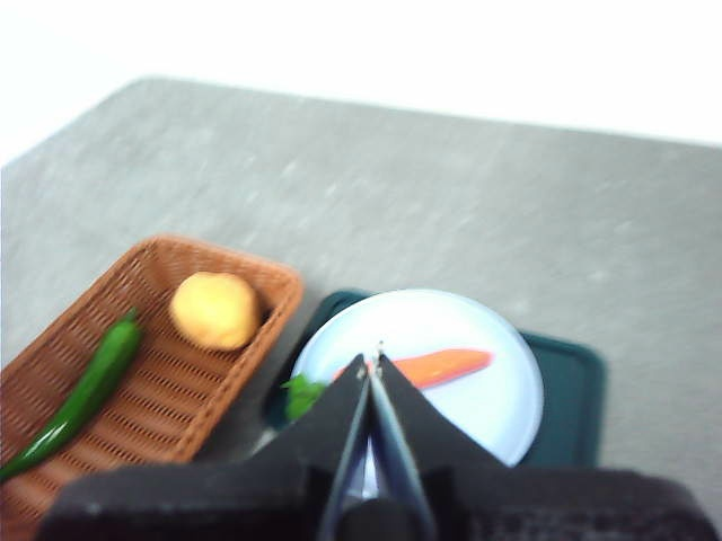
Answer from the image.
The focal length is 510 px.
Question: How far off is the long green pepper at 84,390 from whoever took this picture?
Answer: Approximately 41.3 cm.

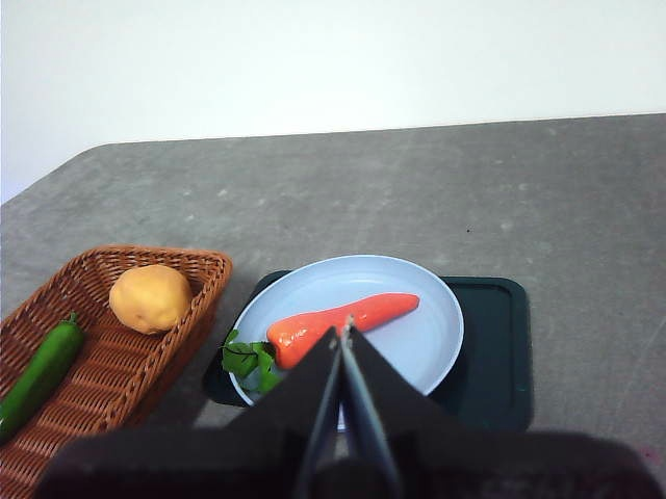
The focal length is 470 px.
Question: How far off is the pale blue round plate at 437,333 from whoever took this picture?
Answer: Approximately 39.4 cm.

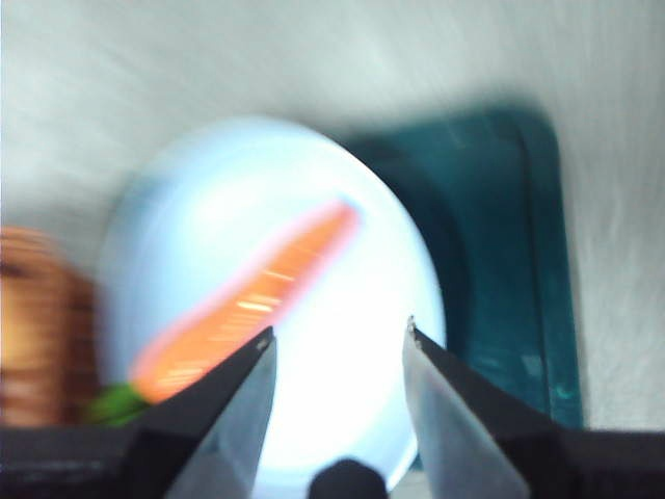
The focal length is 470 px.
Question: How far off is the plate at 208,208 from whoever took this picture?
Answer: Approximately 26.6 cm.

